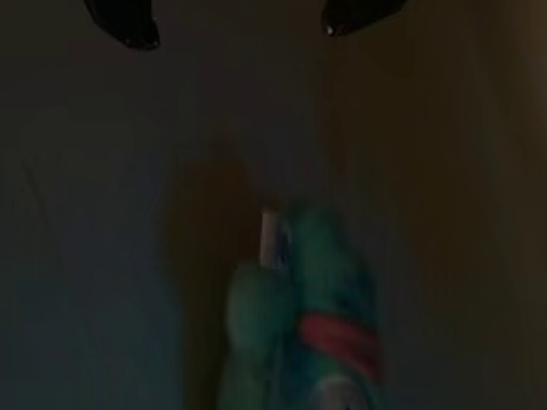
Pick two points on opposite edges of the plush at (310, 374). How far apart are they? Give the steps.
Physical size ≈ 4.8 cm
Opposite edges: (222, 368), (383, 380)
Size in pixels = √((383 - 222)² + (380 - 368)²) = 161 px
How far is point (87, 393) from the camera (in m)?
0.168
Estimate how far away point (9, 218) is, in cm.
16.9
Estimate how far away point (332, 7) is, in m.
0.103
